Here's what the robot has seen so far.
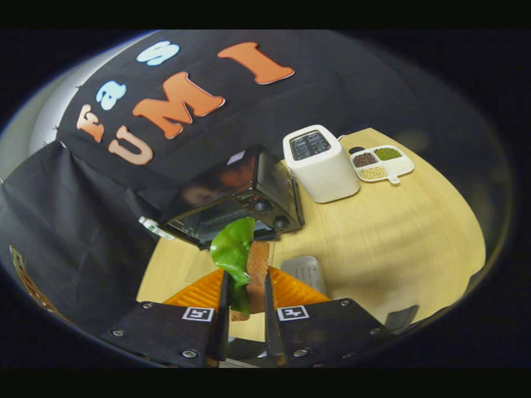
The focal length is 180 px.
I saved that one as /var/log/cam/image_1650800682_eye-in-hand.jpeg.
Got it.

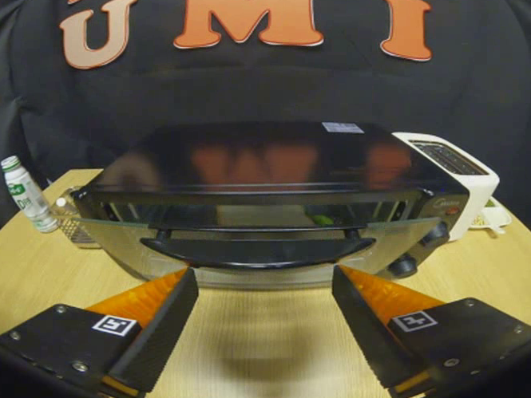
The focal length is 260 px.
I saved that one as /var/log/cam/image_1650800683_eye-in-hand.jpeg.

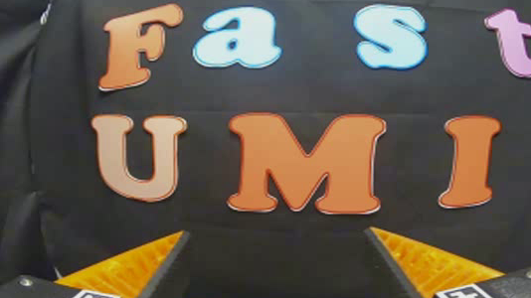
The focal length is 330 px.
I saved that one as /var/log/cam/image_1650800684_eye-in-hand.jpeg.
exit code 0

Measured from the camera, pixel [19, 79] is 0.902 m away.
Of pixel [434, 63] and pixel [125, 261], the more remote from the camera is pixel [434, 63].
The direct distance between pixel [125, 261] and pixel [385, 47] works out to 0.862 m.
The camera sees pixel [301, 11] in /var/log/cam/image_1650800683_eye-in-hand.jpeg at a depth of 0.494 m.
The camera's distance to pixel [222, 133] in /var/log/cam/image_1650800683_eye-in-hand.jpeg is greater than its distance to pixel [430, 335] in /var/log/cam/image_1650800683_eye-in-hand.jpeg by 0.268 m.
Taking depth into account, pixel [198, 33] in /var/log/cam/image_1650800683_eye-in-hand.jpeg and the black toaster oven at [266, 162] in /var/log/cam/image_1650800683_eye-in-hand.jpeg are 0.564 m apart.
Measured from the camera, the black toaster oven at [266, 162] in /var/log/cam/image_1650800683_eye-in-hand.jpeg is 0.252 m away.
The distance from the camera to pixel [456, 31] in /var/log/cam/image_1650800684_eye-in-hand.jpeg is 0.770 m.
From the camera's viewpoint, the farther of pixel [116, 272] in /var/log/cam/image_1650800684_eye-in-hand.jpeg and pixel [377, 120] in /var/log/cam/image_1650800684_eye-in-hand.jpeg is pixel [377, 120] in /var/log/cam/image_1650800684_eye-in-hand.jpeg.
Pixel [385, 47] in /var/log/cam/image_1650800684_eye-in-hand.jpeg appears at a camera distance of 0.797 m.
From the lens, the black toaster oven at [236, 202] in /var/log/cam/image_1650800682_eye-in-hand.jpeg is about 0.348 m away.
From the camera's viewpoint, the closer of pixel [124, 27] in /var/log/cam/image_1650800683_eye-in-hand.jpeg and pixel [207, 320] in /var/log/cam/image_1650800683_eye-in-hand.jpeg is pixel [207, 320] in /var/log/cam/image_1650800683_eye-in-hand.jpeg.
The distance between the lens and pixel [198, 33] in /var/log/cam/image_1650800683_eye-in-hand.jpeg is 0.538 m.
